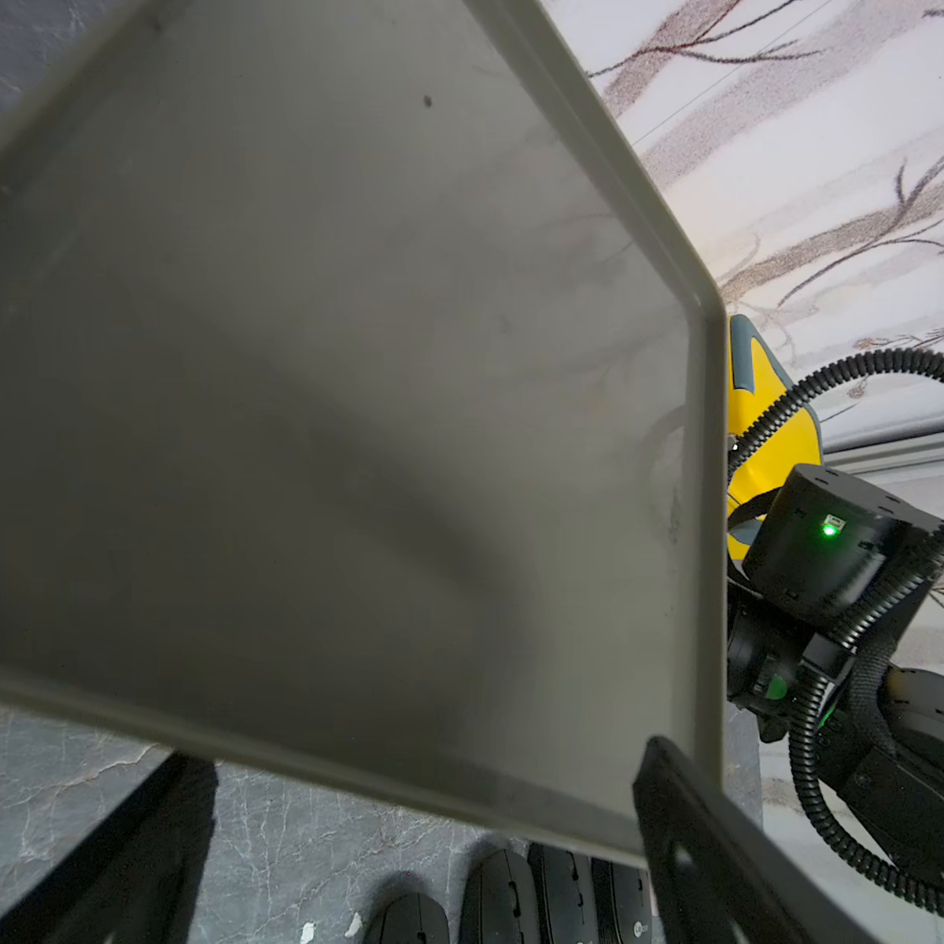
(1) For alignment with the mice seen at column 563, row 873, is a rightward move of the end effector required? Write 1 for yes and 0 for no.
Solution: 1
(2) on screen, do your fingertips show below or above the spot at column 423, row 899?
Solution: Above.
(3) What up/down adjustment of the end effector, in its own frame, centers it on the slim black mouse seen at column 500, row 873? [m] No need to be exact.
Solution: 0.30 metres down.
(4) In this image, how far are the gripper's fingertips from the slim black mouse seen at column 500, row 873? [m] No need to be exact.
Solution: 0.33 metres.
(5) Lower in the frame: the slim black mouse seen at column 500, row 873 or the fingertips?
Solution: The slim black mouse seen at column 500, row 873.
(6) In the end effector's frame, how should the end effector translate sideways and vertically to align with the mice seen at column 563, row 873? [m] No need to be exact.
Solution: 0.10 metres right / 0.33 metres down.
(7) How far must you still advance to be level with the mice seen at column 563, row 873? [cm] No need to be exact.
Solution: 15 centimetres.
